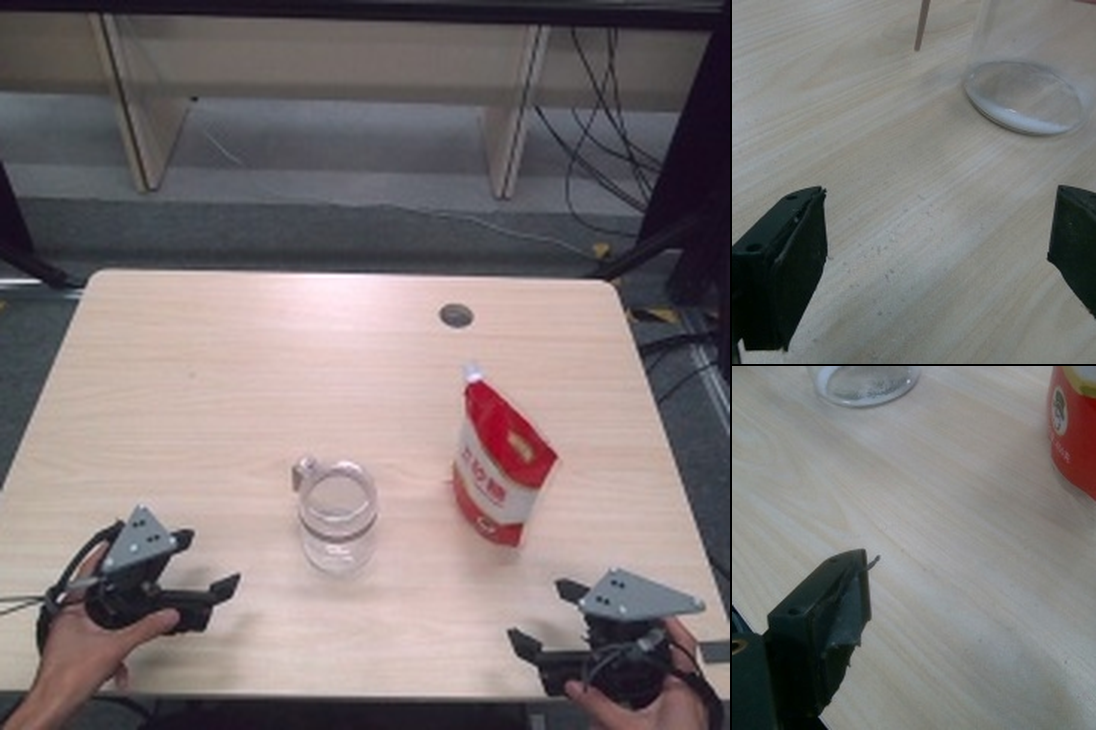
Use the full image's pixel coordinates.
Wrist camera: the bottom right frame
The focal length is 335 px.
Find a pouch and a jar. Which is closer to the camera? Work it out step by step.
Pouch: at (1092, 431), depth ≈ 13.9 cm
Jar: at (861, 377), depth ≈ 25.6 cm
Comparison: 13.9 < 25.6
Answer: pouch
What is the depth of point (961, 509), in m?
0.174
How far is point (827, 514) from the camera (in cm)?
18.0
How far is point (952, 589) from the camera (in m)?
0.149
